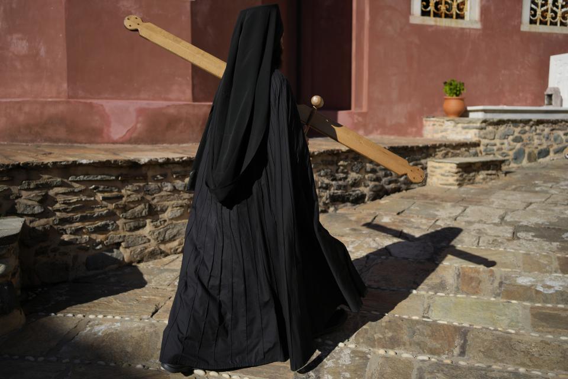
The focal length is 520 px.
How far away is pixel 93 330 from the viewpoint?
3.04 m

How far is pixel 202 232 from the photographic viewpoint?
2564 millimetres

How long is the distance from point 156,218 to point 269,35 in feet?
7.93

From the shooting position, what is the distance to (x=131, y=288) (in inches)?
148

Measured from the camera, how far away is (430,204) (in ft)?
21.0

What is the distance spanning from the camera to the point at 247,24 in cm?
244

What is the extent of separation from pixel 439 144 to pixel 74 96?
508cm

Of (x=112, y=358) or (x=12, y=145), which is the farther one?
(x=12, y=145)

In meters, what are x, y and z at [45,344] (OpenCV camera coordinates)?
(-1.32, 0.86, 2.88)

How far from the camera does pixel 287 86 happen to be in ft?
8.28

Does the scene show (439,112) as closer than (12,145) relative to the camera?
No

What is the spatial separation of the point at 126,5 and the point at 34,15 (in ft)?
3.26

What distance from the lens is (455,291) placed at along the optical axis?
3.66 metres

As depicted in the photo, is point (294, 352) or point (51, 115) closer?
point (294, 352)

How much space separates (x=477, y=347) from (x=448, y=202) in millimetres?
3863

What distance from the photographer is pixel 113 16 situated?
578 cm

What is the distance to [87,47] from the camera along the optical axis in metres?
5.75

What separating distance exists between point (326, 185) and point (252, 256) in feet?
12.1

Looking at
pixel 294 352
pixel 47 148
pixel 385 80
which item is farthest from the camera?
pixel 385 80

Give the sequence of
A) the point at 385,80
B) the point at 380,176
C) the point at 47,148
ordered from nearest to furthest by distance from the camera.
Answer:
the point at 47,148 → the point at 380,176 → the point at 385,80

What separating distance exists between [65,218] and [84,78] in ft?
7.94

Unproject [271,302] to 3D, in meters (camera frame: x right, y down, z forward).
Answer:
(-0.06, 0.54, 2.48)

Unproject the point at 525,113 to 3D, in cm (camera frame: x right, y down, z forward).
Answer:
(408, -128, 880)
